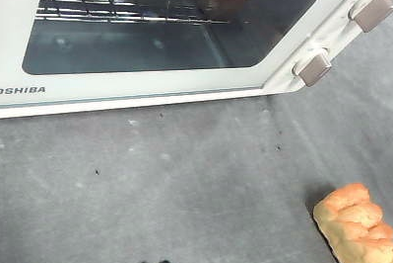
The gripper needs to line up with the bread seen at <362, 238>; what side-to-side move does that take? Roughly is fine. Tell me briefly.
189 mm to the right, roughly.
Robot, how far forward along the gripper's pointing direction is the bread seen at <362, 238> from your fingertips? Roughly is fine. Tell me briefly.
Close to 248 mm.
